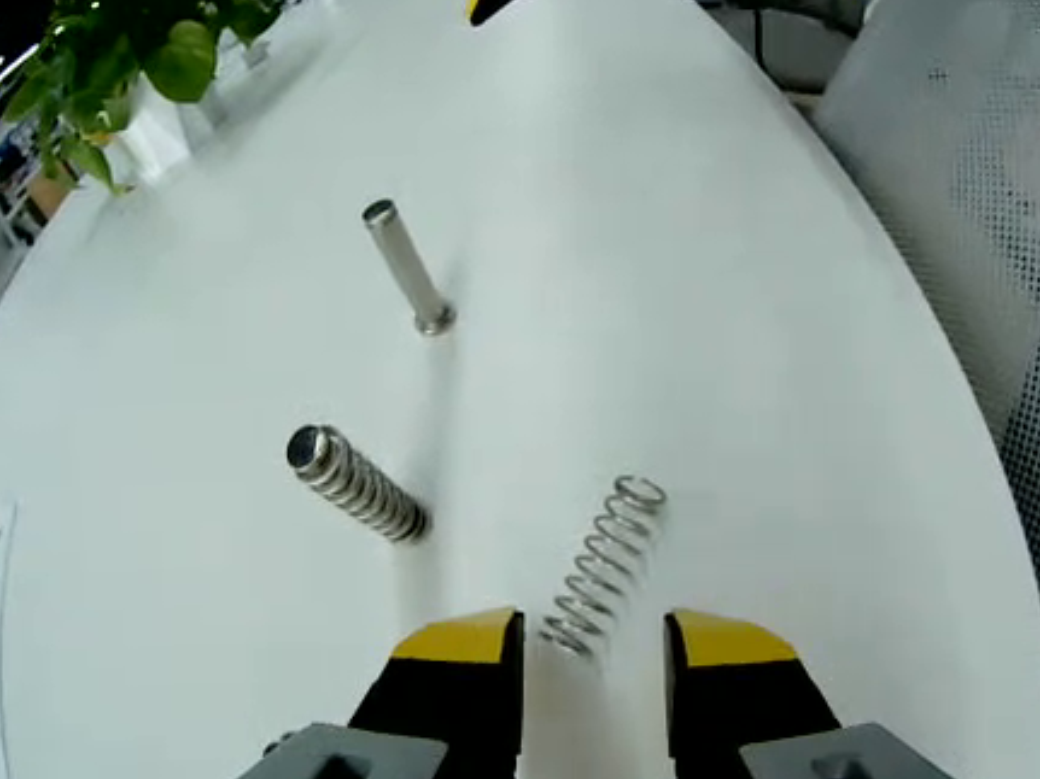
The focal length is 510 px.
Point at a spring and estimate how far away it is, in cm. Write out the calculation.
Location: (614, 553)
Endpoints: (582, 553), (636, 580)
Size in the image = √((636 - 582)² + (580 - 553)²) = 60 px
Actual size ≈ 1.7 cm
Distance = focal length · actual size / size in the image = 510 · 1.7 / 60 = 14.4 cm
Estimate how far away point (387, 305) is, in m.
0.206
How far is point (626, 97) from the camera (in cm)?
27.4
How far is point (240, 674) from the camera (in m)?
0.130
